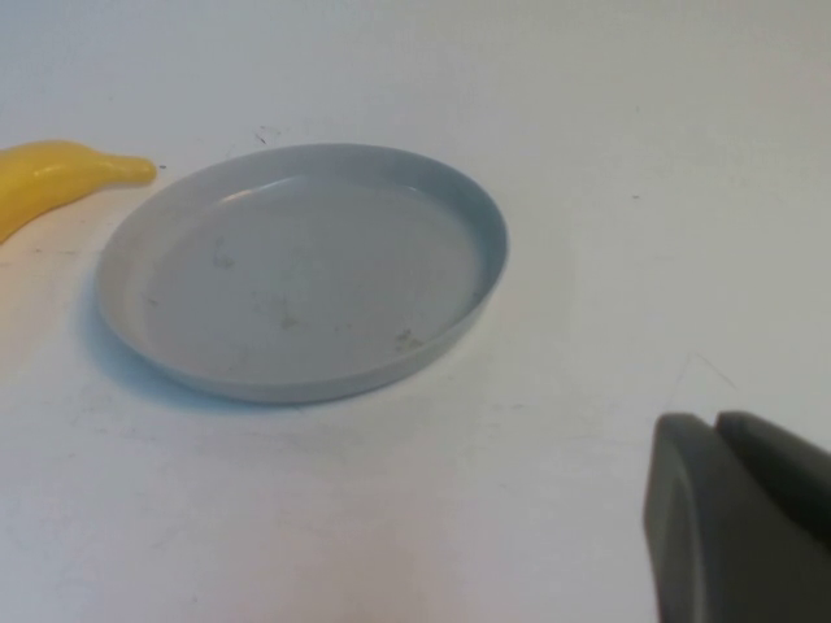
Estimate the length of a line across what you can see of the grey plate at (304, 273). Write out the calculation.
Real span: about 18.0 cm
Edges: (97, 281), (503, 266)
Apparent span = sqrt((503 - 97)^2 + (281 - 266)^2) = 406 px
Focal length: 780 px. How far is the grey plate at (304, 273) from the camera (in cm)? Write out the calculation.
Depth = focal length * real span / apparent span = 780 * 18.0 / 406 = 34.6 cm
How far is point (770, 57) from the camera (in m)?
0.53
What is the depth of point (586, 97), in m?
0.49
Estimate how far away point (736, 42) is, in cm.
55.4
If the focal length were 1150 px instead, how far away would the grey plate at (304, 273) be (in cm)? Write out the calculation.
Depth = focal length * real span / apparent span = 1150 * 18.0 / 406 = 51.0 cm
